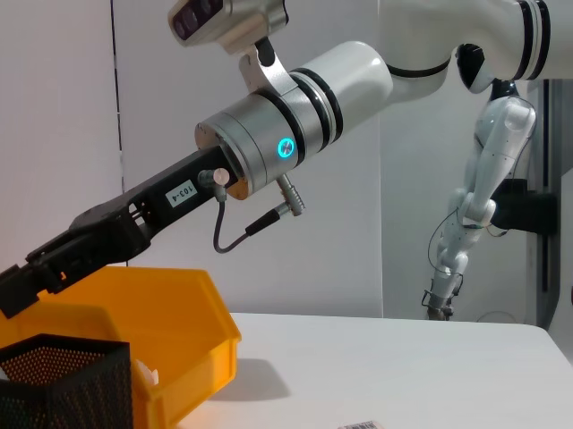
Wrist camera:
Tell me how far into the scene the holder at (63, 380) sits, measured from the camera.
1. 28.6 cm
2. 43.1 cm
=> 1
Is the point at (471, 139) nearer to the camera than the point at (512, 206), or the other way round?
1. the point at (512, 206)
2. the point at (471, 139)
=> 1
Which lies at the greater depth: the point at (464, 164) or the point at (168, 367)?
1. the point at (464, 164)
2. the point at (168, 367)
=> 1
